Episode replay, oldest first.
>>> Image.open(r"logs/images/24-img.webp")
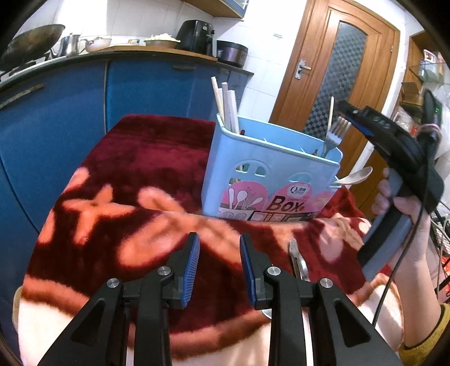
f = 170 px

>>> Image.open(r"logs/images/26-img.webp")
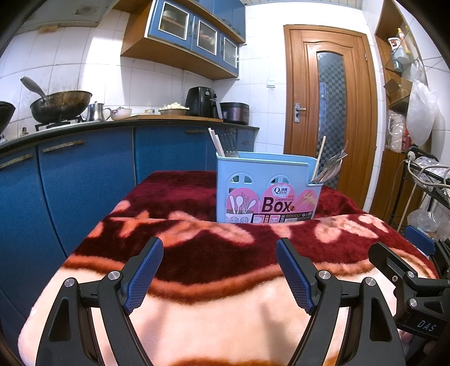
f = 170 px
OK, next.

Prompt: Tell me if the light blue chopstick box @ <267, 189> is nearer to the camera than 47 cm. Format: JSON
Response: {"answer": true}

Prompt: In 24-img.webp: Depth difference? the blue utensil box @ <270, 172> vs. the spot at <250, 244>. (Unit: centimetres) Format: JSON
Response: {"answer_cm": 6.0}

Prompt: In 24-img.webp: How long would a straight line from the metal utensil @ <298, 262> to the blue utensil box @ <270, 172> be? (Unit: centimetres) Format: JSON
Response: {"answer_cm": 10.6}

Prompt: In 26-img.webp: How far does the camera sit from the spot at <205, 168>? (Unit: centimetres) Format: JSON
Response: {"answer_cm": 102.6}

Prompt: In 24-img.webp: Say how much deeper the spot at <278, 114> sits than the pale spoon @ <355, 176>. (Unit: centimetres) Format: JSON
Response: {"answer_cm": 112.8}

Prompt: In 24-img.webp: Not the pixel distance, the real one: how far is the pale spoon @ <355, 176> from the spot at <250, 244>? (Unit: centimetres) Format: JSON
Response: {"answer_cm": 19.9}

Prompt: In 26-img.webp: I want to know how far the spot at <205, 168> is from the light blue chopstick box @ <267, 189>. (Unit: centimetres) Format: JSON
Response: {"answer_cm": 79.8}

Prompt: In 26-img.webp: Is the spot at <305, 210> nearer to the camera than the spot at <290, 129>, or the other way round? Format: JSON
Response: {"answer": "spot at <305, 210>"}

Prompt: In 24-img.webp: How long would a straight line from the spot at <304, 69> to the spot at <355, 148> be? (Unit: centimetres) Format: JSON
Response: {"answer_cm": 78.1}

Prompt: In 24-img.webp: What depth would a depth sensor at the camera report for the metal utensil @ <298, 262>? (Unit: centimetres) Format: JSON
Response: {"answer_cm": 17.2}

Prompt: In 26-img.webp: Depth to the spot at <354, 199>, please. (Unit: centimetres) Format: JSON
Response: {"answer_cm": 122.9}

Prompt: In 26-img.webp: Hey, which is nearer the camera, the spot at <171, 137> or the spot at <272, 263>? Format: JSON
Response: {"answer": "spot at <272, 263>"}

